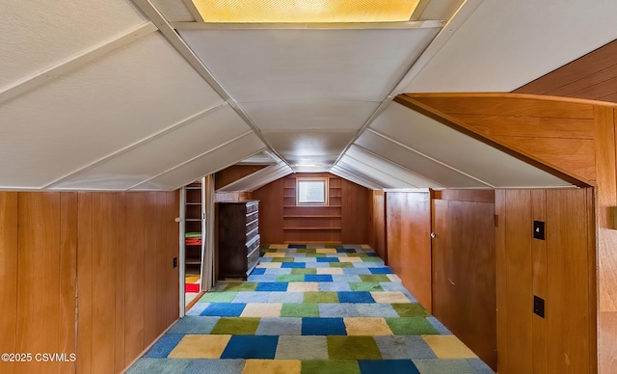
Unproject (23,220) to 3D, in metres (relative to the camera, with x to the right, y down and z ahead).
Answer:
(-1.56, 0.18, 1.63)

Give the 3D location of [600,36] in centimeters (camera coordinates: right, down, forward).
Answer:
(89, -46, 91)

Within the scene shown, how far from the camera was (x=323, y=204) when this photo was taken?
8.11 m

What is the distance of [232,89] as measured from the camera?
4.56 ft

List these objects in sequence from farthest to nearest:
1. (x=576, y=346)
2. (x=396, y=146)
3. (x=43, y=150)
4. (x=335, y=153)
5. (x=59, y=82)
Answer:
(x=335, y=153) → (x=396, y=146) → (x=576, y=346) → (x=43, y=150) → (x=59, y=82)

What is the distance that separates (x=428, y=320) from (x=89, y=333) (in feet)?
10.4

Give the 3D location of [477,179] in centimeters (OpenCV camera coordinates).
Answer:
(129, -6, 228)

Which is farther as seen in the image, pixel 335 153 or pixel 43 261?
pixel 335 153

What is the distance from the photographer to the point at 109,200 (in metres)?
2.29

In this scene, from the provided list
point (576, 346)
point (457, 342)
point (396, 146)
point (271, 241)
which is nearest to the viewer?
point (576, 346)

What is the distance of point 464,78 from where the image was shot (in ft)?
4.27

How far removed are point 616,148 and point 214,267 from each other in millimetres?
4600

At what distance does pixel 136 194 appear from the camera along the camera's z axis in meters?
2.62

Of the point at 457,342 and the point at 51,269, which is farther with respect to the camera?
the point at 457,342

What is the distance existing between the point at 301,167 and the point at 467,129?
4219 millimetres

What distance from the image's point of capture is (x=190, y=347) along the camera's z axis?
2814 millimetres

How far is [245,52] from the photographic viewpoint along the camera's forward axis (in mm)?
1056

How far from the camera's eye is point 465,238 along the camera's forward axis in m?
2.80

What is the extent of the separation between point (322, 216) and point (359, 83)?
6.90m

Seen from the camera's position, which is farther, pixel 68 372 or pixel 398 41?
pixel 68 372

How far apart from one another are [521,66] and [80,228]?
8.60 ft

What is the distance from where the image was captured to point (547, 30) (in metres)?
0.90

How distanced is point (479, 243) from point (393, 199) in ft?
8.76
